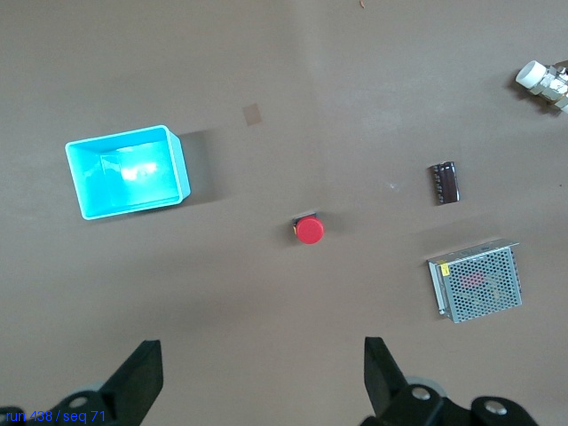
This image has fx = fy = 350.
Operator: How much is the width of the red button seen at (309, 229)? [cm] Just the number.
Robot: 4.1
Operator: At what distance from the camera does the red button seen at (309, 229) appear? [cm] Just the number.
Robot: 47.8
